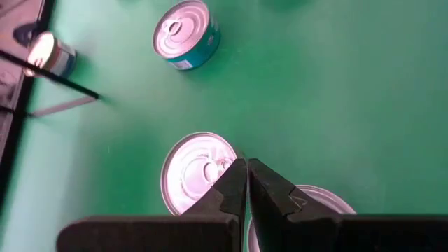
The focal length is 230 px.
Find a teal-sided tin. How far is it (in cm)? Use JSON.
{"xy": [186, 34], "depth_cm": 27.7}
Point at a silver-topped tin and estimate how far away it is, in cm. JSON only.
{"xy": [192, 171], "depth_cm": 21.8}
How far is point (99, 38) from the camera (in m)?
0.42
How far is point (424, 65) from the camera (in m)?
0.19
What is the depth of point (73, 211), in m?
0.32
